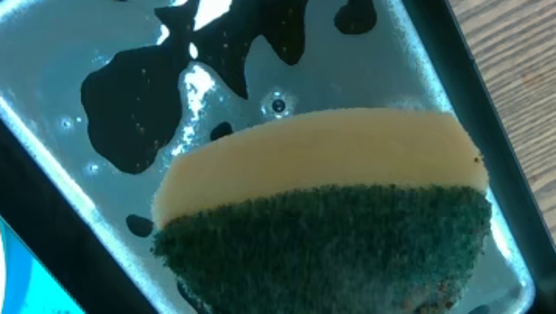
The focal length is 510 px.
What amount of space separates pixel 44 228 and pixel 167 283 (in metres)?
0.061

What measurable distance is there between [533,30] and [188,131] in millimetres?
166

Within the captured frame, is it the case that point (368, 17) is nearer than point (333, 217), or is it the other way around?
point (333, 217)

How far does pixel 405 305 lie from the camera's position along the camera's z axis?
2.99 inches

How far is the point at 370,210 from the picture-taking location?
7.6 centimetres

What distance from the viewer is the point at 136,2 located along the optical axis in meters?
0.221

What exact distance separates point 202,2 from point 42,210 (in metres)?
0.114

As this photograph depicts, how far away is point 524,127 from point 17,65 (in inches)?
9.07

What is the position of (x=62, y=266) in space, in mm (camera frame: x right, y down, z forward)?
(-92, 48, 227)

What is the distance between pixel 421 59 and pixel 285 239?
0.172 metres

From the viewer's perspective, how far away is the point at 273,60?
0.227 metres

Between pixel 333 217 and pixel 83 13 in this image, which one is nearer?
pixel 333 217

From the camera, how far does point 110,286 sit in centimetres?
24.5

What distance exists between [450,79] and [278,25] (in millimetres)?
81

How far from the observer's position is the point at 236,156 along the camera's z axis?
0.086m

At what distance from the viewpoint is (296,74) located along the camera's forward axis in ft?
0.750

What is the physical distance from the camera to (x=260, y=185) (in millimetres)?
81

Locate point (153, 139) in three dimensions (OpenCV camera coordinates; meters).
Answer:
(-0.055, -0.007, 0.236)

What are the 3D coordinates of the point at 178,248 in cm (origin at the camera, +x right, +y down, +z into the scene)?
(-1.6, 1.5, 8.4)

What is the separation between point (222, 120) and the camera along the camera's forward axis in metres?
0.234

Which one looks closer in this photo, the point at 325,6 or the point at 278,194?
the point at 278,194
